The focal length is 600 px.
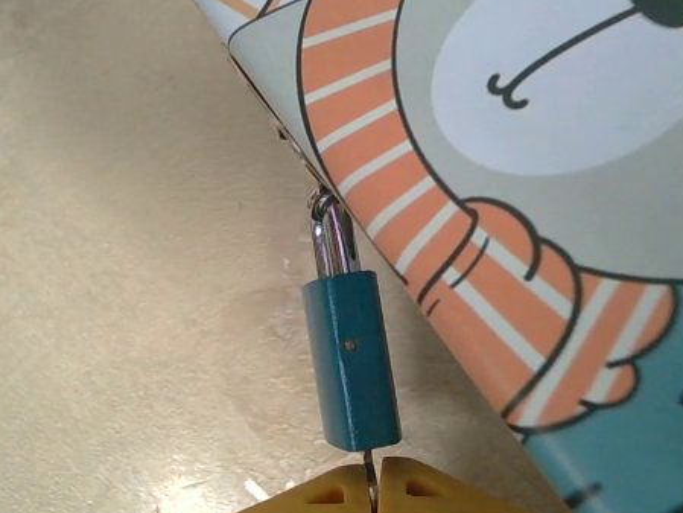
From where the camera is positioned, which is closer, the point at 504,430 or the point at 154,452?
the point at 504,430

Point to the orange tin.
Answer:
[621,143]

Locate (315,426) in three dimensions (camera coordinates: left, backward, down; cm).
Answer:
(0.5, -11.9, 3.4)

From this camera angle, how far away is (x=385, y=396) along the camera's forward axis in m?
0.084

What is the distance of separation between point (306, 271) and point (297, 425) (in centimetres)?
3.3

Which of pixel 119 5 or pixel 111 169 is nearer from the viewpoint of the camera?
pixel 111 169

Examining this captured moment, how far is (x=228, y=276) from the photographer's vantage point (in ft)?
0.457

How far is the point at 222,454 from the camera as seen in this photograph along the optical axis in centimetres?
12.5

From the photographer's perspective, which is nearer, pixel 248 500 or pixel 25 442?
pixel 248 500

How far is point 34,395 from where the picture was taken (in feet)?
0.496

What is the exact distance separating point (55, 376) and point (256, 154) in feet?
0.243

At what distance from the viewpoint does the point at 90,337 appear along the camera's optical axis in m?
0.150

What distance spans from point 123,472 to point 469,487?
8.6cm

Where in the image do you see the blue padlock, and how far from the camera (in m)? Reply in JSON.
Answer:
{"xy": [352, 360], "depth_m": 0.084}

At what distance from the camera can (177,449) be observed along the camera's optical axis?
0.130 m

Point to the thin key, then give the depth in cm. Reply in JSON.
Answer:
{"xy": [368, 469], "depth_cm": 8.7}

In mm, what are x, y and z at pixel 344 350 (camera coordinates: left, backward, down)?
(0, -85, 13)

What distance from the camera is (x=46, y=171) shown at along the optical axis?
6.95 inches

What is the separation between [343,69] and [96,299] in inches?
4.40

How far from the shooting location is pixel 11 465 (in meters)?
0.147
